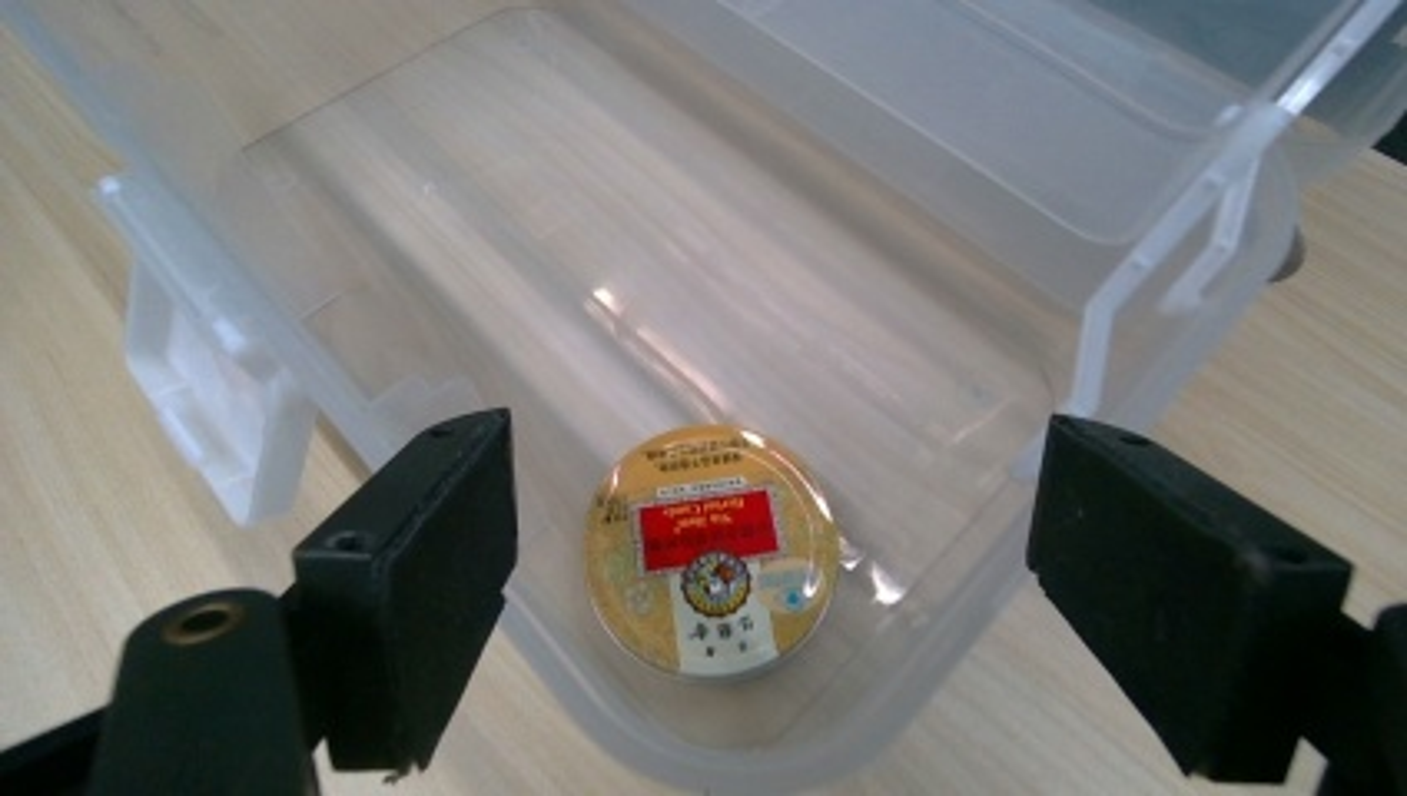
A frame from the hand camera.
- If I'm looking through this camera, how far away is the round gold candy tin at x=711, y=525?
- 8 inches
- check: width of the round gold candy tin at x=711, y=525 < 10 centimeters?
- yes
